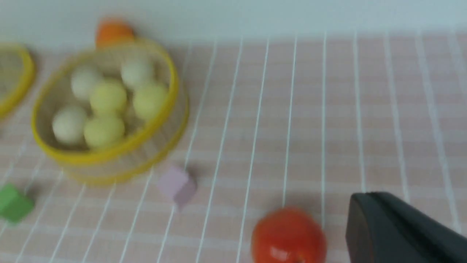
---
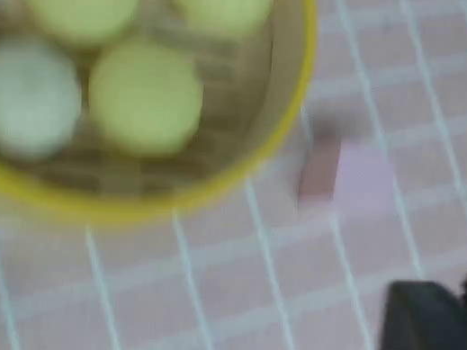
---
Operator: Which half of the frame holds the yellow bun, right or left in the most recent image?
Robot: Left.
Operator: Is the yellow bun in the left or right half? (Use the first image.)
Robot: Left.
